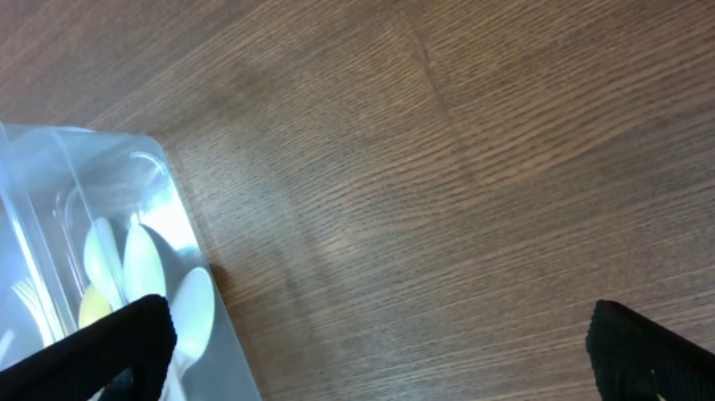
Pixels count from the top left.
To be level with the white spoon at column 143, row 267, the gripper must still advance 147 mm.
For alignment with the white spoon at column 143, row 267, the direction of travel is left.
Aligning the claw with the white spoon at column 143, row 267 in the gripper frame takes 152 mm to the left and 105 mm down.
